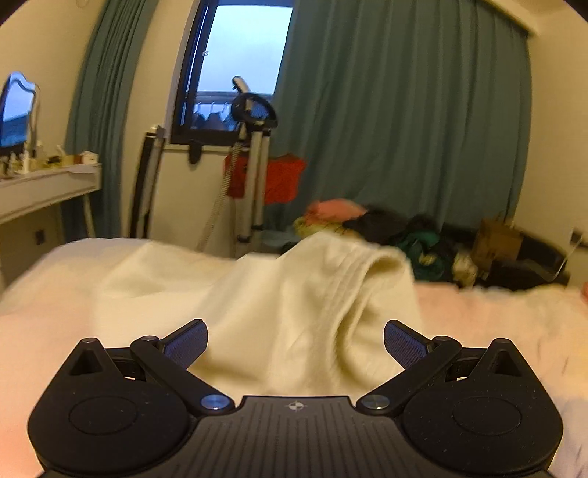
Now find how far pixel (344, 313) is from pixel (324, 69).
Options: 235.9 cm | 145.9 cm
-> 145.9 cm
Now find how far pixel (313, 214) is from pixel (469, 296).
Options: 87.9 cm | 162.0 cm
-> 87.9 cm
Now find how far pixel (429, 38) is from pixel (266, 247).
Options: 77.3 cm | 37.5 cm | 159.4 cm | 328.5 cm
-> 159.4 cm
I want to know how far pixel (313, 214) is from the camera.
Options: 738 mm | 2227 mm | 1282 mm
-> 1282 mm
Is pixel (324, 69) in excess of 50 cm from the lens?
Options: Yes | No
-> Yes
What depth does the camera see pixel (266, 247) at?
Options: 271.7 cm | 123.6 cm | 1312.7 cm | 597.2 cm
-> 123.6 cm
